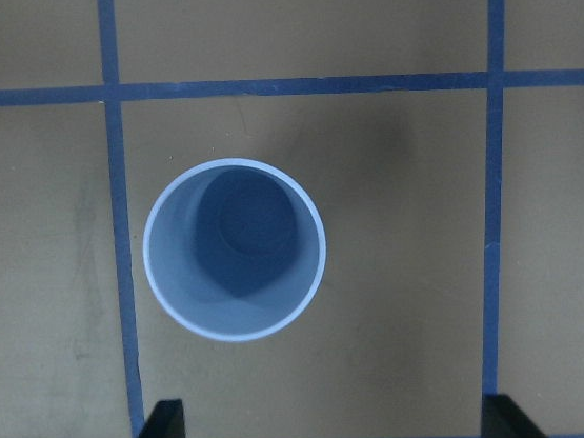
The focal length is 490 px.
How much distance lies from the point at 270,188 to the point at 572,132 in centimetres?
19.0

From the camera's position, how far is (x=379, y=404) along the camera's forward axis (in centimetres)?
32.6

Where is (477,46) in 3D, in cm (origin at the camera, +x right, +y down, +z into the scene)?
(11.2, -10.4, 29.8)

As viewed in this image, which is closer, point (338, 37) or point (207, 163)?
point (207, 163)

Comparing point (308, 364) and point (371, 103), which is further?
point (308, 364)

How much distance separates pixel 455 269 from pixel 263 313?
0.470 ft

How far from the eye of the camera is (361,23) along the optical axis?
0.298 metres

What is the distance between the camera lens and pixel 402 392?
325 mm

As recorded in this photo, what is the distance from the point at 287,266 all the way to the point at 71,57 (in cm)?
18.4

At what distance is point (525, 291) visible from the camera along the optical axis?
315 mm

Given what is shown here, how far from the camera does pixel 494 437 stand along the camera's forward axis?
0.134 meters

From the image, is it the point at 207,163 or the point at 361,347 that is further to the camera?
the point at 361,347

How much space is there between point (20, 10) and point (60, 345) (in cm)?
21.3

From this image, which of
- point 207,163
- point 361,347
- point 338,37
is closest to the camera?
point 207,163

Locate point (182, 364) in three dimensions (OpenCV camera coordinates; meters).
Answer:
(-0.073, 0.098, 0.325)

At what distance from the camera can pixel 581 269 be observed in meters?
0.313

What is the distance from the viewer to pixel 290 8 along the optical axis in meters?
0.297

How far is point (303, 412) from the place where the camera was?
0.327 meters

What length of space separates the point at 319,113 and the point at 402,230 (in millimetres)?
90

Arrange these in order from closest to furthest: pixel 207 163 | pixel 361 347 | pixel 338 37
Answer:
pixel 207 163 < pixel 338 37 < pixel 361 347

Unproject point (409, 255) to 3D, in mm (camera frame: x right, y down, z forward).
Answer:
(76, 23, 314)

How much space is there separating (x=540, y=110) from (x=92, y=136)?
0.278 metres

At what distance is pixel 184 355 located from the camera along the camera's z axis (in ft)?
1.065
